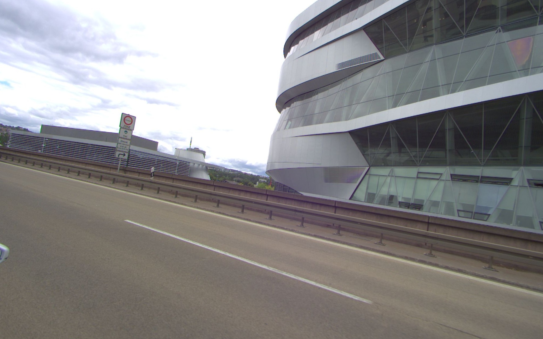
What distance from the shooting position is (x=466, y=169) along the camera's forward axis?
95.8ft

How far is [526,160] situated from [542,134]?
98.5 inches

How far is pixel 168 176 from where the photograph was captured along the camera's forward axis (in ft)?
49.4

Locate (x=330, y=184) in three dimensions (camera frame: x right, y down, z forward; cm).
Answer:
(877, 211, 4143)

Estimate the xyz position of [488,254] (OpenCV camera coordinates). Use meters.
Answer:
(5.33, 2.01, 6.81)

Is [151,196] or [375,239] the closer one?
[375,239]

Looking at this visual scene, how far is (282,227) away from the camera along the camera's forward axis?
30.4 feet

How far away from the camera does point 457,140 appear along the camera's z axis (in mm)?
29382

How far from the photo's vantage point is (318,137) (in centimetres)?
4341

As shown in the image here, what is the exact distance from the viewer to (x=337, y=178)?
4064 centimetres

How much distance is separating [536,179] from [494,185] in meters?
3.08

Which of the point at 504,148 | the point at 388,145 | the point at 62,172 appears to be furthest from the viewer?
the point at 388,145

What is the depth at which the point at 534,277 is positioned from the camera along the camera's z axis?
680cm

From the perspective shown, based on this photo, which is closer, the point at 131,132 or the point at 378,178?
the point at 131,132

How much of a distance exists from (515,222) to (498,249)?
24.6 metres

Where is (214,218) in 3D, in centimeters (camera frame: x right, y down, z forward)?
(-193, 160, 953)

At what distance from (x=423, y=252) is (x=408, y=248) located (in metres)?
0.43

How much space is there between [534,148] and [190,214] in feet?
102

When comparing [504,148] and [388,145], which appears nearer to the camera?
[504,148]

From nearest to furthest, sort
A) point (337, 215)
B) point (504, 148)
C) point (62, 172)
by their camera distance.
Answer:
point (337, 215) < point (62, 172) < point (504, 148)

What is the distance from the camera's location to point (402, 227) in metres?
7.84

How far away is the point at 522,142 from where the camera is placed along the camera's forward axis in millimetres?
25846

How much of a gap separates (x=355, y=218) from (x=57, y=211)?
322 inches
